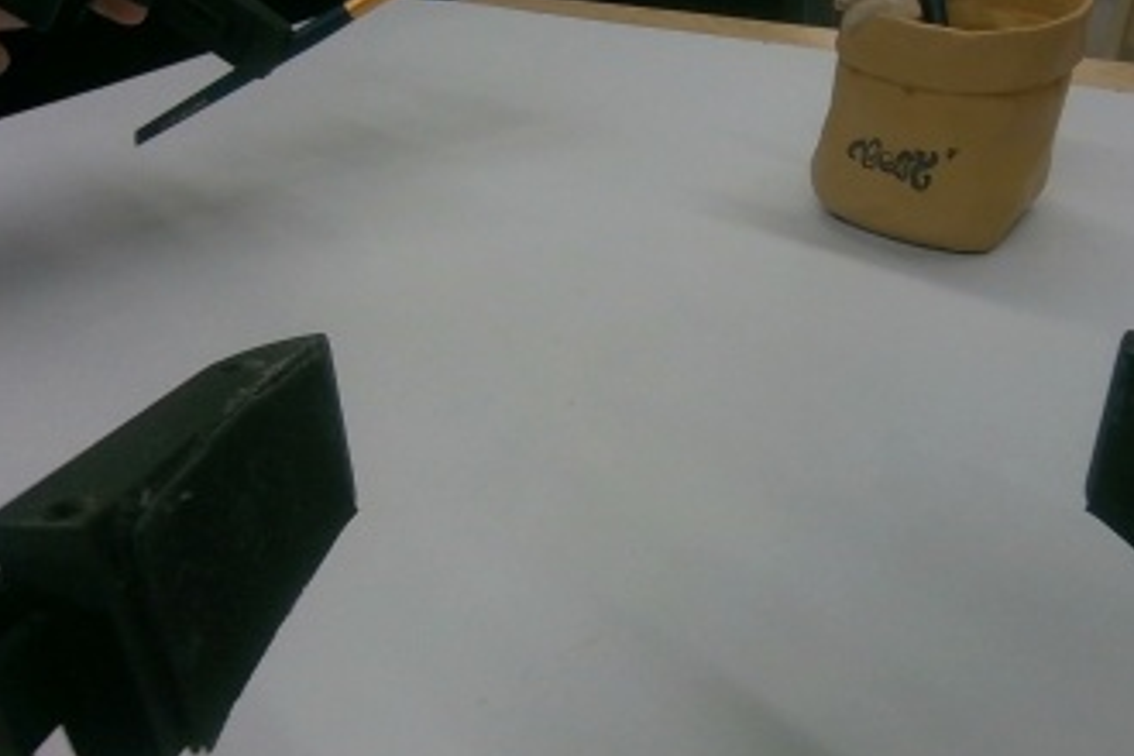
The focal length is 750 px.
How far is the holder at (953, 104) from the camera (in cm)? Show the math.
True size ≈ 7.6 cm
Opposite edges: (831, 81), (1057, 126)
Size in the image = √((1057 - 831)² + (126 - 81)²) = 230 px
Depth = focal length × true size / size in the image = 750 × 7.6 / 230 = 24.8 cm
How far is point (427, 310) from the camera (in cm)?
27.5
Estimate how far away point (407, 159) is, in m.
0.39
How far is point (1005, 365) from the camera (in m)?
0.22
